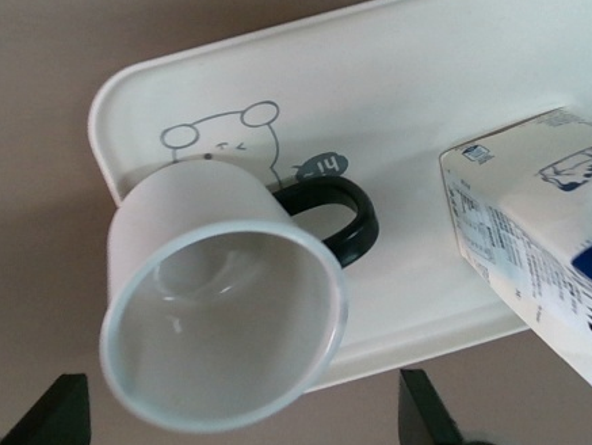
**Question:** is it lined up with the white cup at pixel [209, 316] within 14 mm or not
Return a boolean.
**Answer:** False

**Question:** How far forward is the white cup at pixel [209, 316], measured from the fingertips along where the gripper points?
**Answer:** Around 108 mm.

